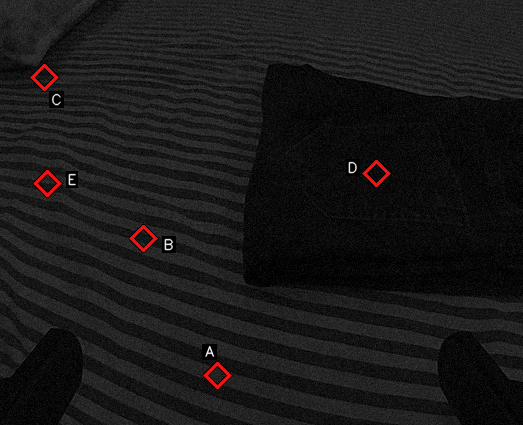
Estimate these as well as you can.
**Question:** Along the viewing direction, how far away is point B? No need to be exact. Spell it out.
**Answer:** three hundred twelve millimetres

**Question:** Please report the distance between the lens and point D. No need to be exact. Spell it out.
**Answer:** three hundred thirty-three millimetres

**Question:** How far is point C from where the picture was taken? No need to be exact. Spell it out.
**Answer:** four hundred eighty-nine millimetres

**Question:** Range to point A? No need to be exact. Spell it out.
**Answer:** two hundred forty-five millimetres

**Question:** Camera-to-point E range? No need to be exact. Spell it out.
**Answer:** three hundred fifty-three millimetres

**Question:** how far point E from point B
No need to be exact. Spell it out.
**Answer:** one hundred twenty-two millimetres

